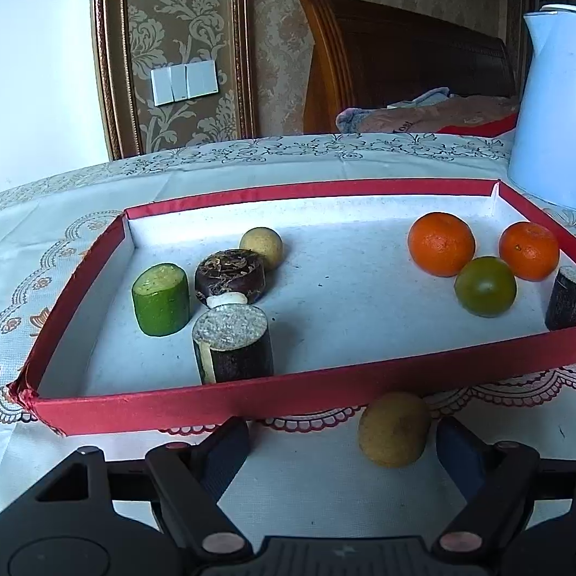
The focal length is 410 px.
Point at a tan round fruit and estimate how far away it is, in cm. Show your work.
Position in the image: (394, 428)
Endpoints: (386, 467), (401, 392)
Apparent size = √((401 − 386)² + (467 − 392)²) = 76 px
Physical size ≈ 2.9 cm
Distance = focal length × physical size ÷ apparent size = 410 × 2.9 ÷ 76 = 15.6 cm
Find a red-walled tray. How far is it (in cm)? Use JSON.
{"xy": [326, 395], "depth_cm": 16.1}
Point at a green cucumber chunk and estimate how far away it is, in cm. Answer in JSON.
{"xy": [161, 298], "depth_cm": 19.5}
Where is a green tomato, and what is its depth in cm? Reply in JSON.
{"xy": [485, 286], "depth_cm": 20.6}
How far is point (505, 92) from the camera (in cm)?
207.1
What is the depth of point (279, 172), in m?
0.42
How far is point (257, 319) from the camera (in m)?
0.17
